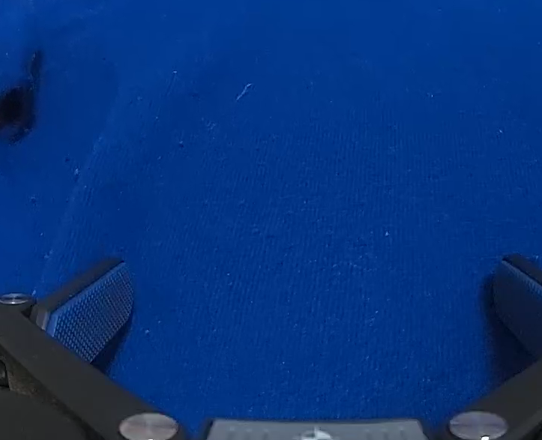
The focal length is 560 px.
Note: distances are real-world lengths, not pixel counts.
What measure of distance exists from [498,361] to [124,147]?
0.465 ft

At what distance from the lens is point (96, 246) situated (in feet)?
0.558

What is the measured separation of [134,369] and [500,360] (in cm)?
9.4

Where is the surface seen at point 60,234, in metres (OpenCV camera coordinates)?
(-0.068, 0.006, 0.173)

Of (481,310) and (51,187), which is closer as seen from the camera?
(481,310)

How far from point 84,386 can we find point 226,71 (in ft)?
0.537

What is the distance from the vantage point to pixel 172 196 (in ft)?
0.595

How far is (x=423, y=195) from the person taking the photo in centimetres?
16.7

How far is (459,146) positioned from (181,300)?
10.0 cm

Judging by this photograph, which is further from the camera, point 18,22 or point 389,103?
point 18,22

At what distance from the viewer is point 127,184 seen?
0.186m

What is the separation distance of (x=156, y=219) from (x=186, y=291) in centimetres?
3.0

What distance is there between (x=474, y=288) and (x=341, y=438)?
0.305 feet

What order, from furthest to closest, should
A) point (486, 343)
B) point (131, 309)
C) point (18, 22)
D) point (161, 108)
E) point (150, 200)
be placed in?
point (18, 22)
point (161, 108)
point (150, 200)
point (131, 309)
point (486, 343)

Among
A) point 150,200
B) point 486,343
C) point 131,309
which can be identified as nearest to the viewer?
point 486,343

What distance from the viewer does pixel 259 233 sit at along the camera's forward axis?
0.167 metres

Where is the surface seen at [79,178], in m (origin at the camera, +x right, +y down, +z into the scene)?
(-0.068, -0.013, 0.191)

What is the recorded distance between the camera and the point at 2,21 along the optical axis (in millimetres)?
243

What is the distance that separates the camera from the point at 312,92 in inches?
8.00

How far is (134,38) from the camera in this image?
0.243m

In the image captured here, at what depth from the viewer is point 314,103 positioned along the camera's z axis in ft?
0.656

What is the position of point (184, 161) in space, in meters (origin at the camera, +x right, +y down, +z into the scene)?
(-0.029, -0.019, 0.190)

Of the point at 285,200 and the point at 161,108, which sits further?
the point at 161,108
